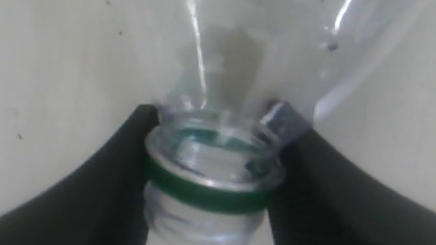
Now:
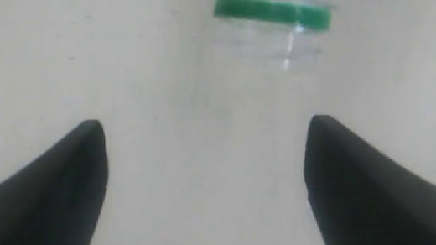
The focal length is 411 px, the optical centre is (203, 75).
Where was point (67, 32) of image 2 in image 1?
[111, 21]
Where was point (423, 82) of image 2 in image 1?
out of view
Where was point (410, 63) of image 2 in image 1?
out of view
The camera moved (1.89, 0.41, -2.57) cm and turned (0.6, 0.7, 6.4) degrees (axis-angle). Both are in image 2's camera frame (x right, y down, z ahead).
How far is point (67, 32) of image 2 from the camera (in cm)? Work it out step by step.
In image 1: (111, 21)
Lens distortion: small
With the camera's turn undone = (111, 21) rotated by (-0.6, -0.7, -6.4) degrees = (101, 36)
Shift in x = 101 − 67 = 34 px
Pixels from centre = 101 − 203 = -102 px
Depth = (focal length × move right − pixels from centre × move ahead) ÷ shift = (411 × 1.89 − (-102) × (-2.57)) ÷ 34 = (776.79 − 262.14) ÷ 34 = 514.65 ÷ 34 = 15.1 cm
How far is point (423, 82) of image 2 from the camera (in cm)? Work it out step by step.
In image 1: out of view, so can't triangulate
Depth ≈ 14.4 cm
